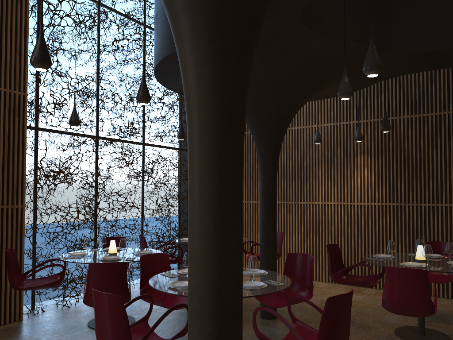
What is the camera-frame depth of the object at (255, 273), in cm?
497.2
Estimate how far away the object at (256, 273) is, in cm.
497.2
